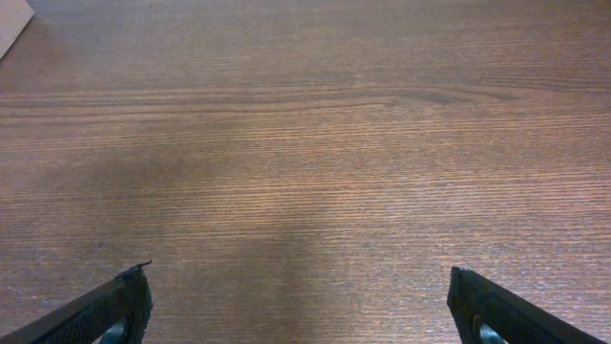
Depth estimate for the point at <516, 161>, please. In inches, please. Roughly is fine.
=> 9 in
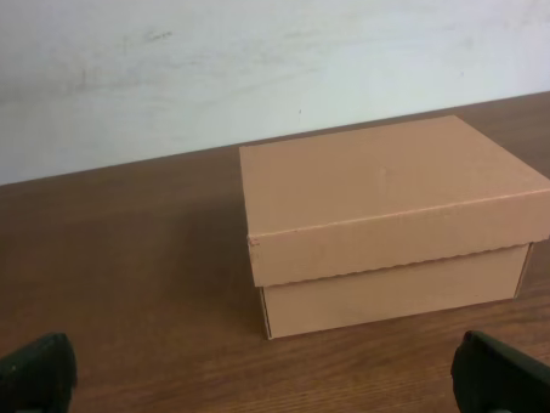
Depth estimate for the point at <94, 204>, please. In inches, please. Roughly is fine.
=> 20 in
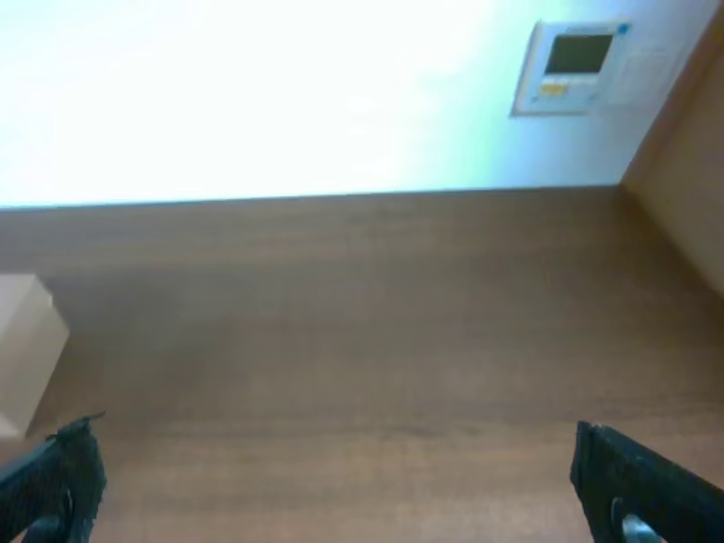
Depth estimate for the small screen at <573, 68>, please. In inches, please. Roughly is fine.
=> 27 in
